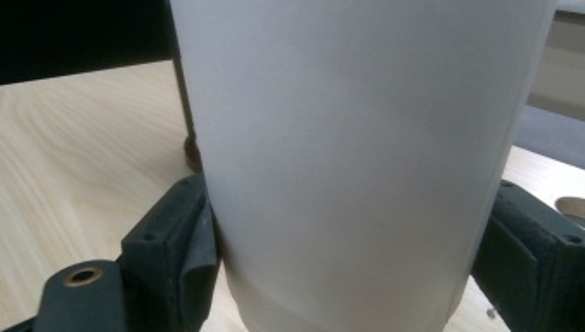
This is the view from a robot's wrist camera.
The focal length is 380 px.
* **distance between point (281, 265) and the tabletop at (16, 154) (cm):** 33
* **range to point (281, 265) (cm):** 7
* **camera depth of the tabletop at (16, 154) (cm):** 31
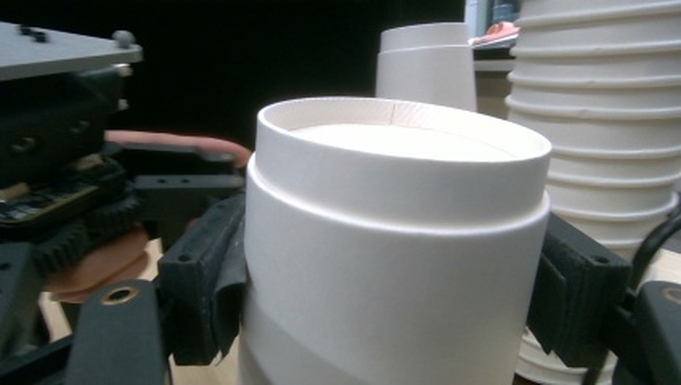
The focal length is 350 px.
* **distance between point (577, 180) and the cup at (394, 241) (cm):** 15
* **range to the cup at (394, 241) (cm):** 5
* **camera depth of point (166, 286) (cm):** 7
